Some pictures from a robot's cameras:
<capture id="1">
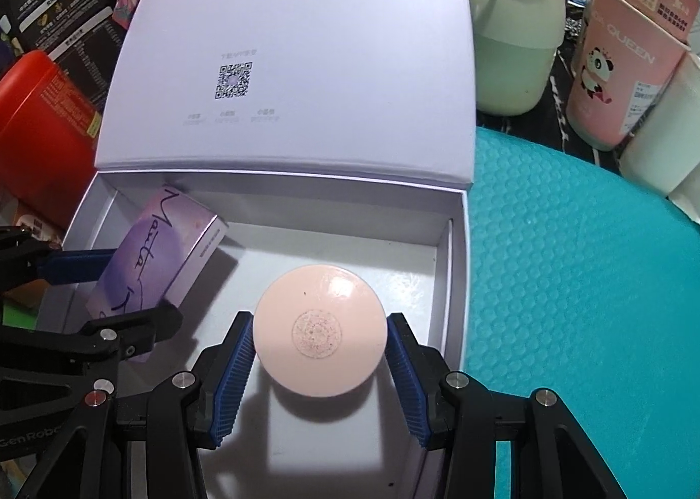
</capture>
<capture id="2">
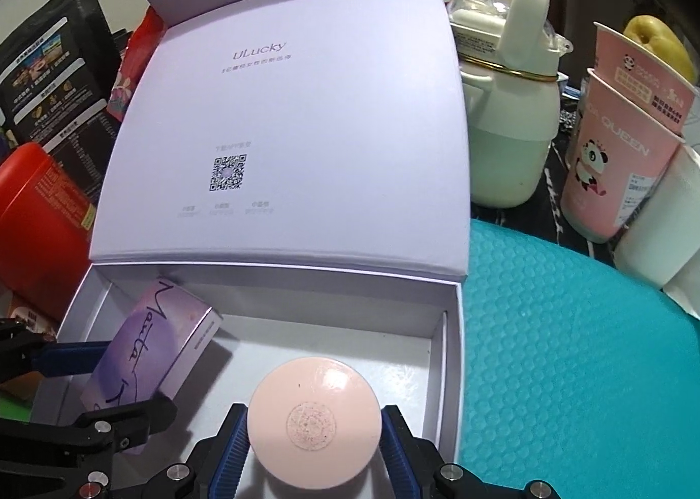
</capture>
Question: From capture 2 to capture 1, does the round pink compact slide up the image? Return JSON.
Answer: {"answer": "yes"}

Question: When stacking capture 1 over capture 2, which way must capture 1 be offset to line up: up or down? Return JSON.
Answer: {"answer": "down"}

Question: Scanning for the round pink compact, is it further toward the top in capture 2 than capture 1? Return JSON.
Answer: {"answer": "no"}

